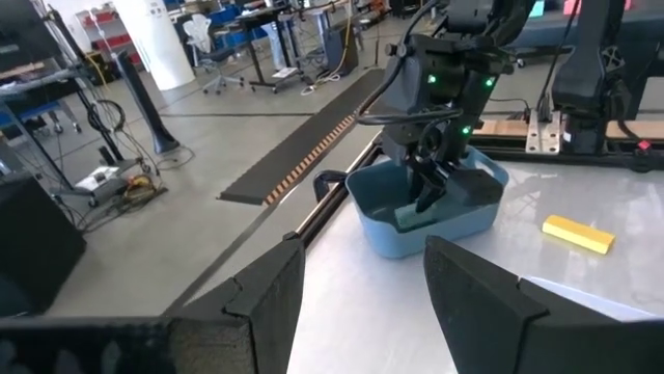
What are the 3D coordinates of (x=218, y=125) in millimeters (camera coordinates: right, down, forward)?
(-1352, -752, 3887)

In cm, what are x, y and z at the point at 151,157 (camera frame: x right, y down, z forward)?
(-187.8, -33.6, 342.7)

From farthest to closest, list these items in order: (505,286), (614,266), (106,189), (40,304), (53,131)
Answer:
(53,131), (106,189), (40,304), (614,266), (505,286)

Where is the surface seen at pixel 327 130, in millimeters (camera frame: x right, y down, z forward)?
(-71, -549, 3099)

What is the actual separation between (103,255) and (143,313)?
0.799 m

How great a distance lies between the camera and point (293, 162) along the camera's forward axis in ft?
8.876

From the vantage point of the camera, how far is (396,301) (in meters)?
0.412

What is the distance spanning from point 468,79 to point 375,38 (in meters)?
5.539

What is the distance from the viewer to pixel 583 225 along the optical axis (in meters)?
0.430

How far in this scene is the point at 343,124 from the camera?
3132mm

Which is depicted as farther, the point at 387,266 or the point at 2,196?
the point at 2,196

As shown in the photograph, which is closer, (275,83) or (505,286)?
(505,286)

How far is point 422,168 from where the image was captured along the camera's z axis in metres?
0.423

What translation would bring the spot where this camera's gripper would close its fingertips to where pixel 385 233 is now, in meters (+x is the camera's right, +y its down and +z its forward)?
(0.055, 0.036, 0.323)

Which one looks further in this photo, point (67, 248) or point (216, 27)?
point (216, 27)

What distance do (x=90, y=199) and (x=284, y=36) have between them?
3.076m

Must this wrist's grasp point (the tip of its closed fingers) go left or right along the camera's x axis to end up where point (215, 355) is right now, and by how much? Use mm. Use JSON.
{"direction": "left", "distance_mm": 26}

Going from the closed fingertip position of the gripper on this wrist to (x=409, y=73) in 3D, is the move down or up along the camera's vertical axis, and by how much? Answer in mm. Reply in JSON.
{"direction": "up", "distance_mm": 138}

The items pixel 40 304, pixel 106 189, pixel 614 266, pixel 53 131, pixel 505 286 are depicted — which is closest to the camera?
pixel 505 286

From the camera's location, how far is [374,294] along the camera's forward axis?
0.428 metres

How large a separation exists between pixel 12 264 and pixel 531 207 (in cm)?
241.2

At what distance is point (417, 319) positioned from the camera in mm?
386

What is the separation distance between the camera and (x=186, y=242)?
2146 mm

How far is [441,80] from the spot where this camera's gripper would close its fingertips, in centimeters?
28.0

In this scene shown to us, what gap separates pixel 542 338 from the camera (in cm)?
5.5

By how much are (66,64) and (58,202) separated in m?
1.169

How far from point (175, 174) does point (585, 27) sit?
124.40 inches
